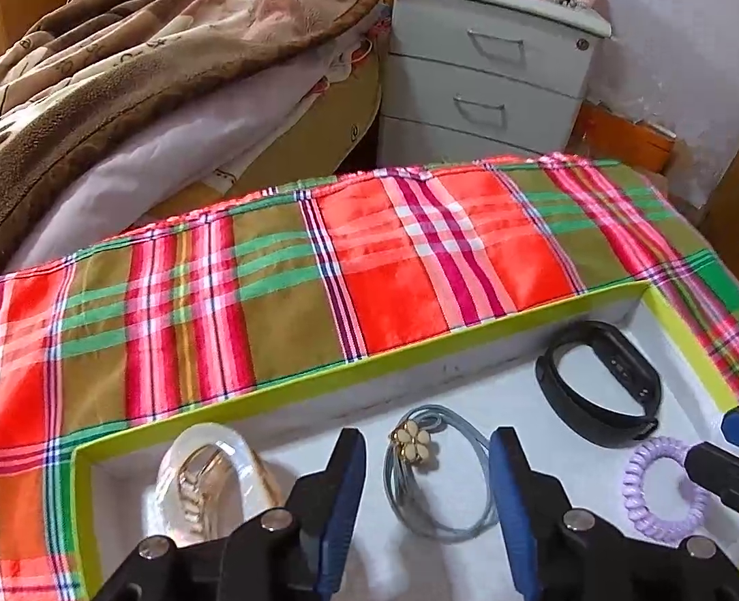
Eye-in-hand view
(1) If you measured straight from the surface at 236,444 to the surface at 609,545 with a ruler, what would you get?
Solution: approx. 11.4 cm
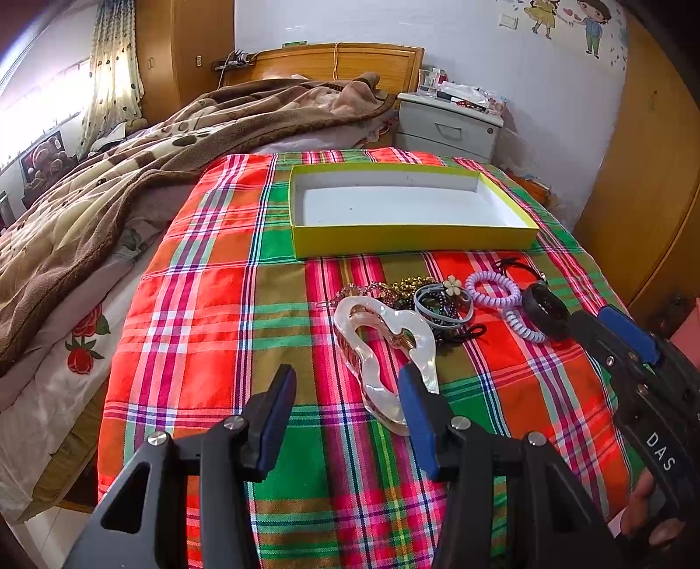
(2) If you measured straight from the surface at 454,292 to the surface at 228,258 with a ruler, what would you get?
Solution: approx. 20.5 cm
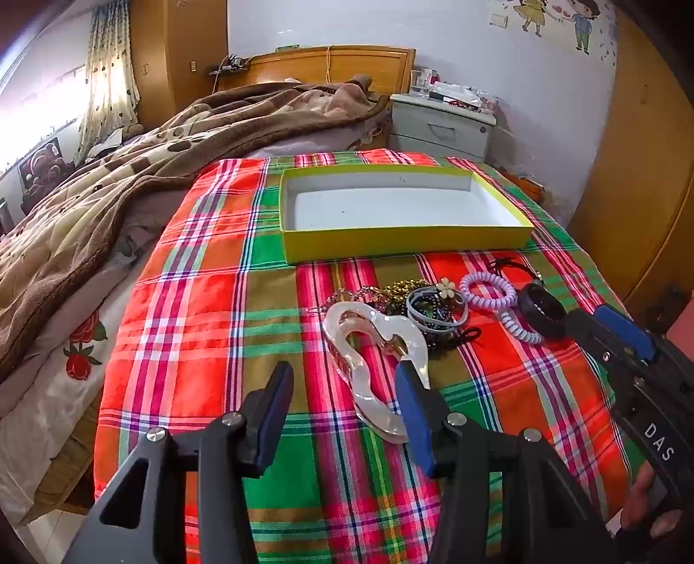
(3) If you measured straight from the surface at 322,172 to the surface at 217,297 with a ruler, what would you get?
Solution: approx. 21.4 cm
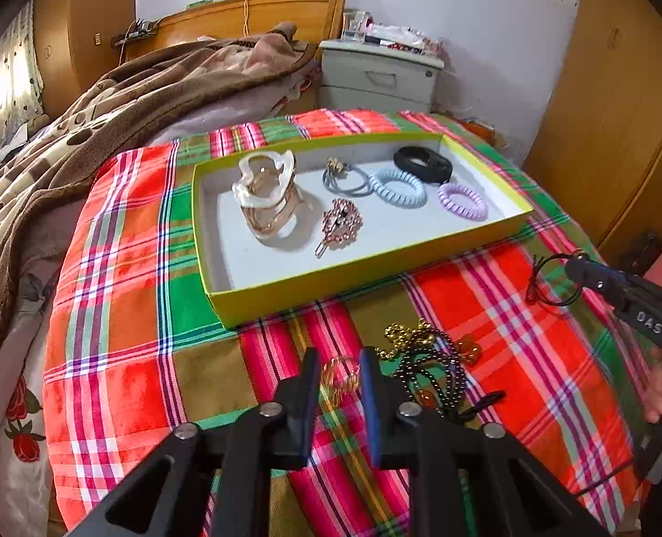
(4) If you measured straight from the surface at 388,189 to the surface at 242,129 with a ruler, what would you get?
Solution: approx. 22.8 cm
